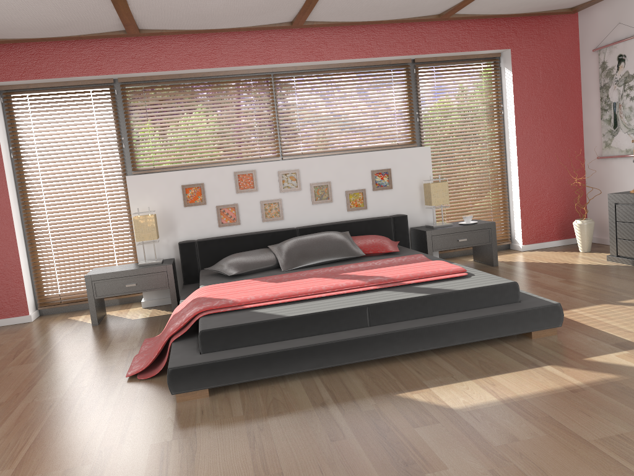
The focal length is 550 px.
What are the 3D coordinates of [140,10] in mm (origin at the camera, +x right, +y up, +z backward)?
(-1289, 1661, -4018)

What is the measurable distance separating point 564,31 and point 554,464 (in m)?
5.16

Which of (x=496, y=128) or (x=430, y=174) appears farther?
(x=496, y=128)

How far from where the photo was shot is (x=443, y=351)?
3.06m

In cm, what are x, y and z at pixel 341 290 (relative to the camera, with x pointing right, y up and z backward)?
(15, -32, -334)

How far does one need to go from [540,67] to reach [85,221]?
189 inches

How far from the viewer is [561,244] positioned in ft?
19.5

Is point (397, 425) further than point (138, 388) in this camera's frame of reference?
No

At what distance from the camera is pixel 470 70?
5.81 m

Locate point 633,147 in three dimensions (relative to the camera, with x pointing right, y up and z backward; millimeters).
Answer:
(3006, 861, -5212)

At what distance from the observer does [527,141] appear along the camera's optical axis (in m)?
5.76

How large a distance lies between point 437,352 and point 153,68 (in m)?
3.58

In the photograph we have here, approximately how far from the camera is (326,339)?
2.88 metres

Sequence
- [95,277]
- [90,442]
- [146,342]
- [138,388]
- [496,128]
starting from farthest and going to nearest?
[496,128] → [95,277] → [146,342] → [138,388] → [90,442]

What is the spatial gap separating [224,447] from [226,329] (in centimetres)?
76

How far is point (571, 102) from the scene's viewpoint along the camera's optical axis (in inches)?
229

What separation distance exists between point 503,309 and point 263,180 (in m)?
2.73

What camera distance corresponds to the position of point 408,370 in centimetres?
284

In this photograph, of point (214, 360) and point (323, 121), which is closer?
point (214, 360)

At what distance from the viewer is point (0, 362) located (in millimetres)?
3757

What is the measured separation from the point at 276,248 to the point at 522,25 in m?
3.49

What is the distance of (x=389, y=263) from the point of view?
13.3 feet

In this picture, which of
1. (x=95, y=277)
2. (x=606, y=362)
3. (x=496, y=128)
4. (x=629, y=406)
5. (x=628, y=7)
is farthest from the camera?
(x=496, y=128)
